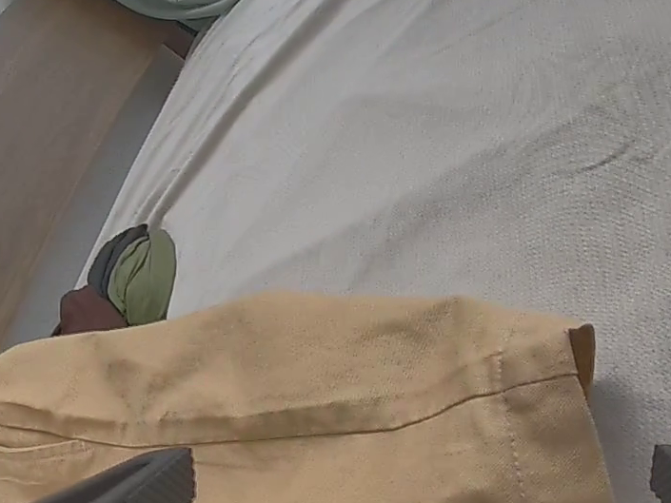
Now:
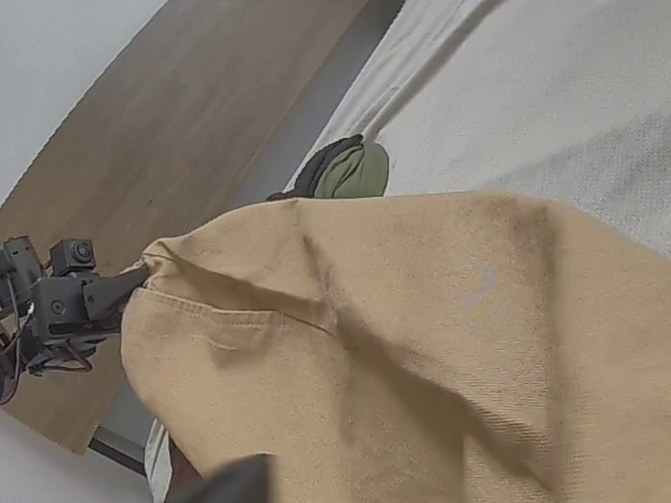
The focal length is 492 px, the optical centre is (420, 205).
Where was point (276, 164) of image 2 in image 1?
[66, 253]
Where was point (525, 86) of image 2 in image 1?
[286, 176]
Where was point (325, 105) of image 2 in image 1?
[109, 186]
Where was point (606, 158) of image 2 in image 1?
[348, 249]
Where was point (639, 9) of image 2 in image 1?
[373, 105]
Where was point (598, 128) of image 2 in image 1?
[341, 222]
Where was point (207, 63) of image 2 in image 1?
out of view
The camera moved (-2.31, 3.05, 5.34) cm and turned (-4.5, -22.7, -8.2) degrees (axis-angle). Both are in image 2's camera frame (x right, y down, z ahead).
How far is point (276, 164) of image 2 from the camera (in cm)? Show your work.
Same point in image 1: (66, 253)
Lens distortion: too large to triangulate
Estimated depth: about 109.4 cm
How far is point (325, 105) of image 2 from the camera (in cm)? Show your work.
Same point in image 1: (109, 186)
Lens distortion: too large to triangulate
Estimated depth: about 117.9 cm
